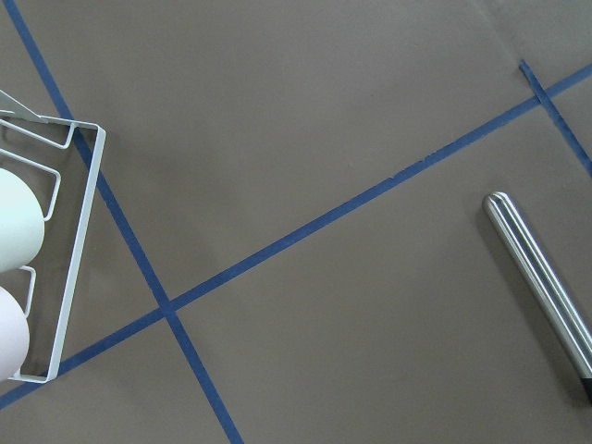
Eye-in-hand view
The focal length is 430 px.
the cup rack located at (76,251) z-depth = 0.377 m
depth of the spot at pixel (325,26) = 0.415 m
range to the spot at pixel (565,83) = 0.411 m
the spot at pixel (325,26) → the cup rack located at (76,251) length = 0.310 m
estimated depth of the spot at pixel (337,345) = 0.377 m
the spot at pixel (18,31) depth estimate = 0.410 m
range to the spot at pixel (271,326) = 0.378 m
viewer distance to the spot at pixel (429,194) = 0.395 m
